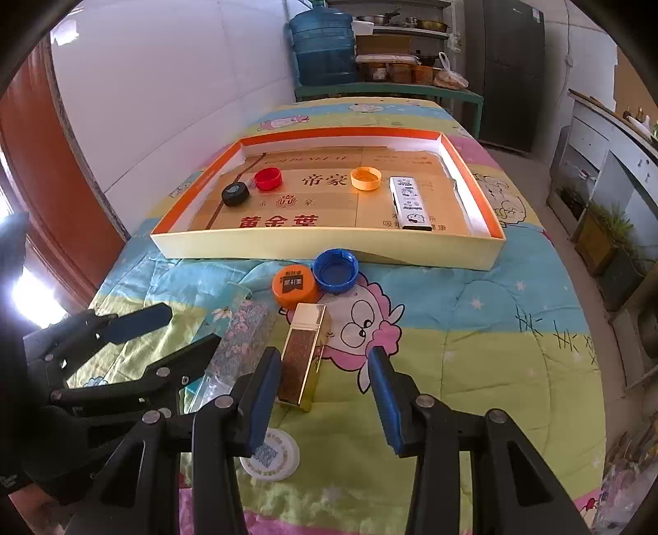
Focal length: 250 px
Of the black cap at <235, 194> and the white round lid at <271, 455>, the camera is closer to the white round lid.
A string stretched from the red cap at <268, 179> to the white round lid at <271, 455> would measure 26.1 cm.
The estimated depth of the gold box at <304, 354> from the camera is 13.0 cm.
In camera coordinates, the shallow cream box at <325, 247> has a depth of 17.8 cm.
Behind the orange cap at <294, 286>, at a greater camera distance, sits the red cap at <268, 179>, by 9.7 cm.
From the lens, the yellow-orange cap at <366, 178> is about 24.4 cm away.
